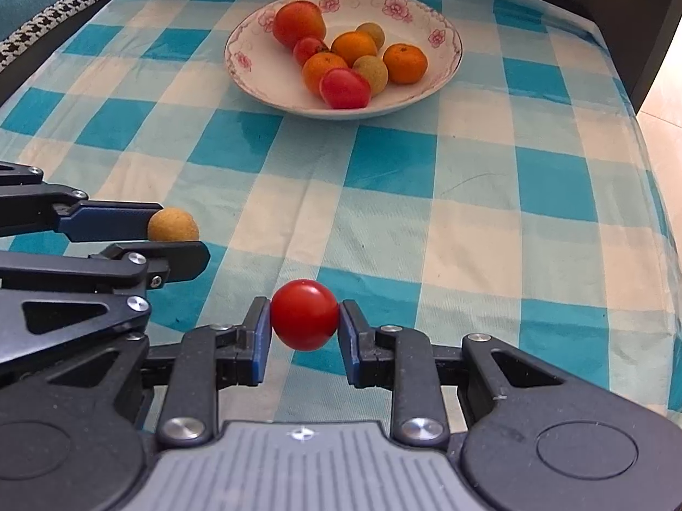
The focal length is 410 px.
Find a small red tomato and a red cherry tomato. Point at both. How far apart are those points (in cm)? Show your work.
Small red tomato: pixel (345, 87), depth ≈ 24.7 cm
Red cherry tomato: pixel (305, 313), depth ≈ 13.2 cm
Offset across the image ≈ 11.6 cm
Depth offset = 24.7 − 13.2 = 11.5 cm
Total distance = √(offset across the image² + depth offset²) = √(11.6² + 11.5²) = 16.3 cm
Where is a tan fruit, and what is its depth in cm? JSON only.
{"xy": [172, 222], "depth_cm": 17.5}
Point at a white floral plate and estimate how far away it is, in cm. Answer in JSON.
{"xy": [260, 66], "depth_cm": 31.0}
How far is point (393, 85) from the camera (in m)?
0.29
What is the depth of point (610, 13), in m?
0.30
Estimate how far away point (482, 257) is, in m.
0.21
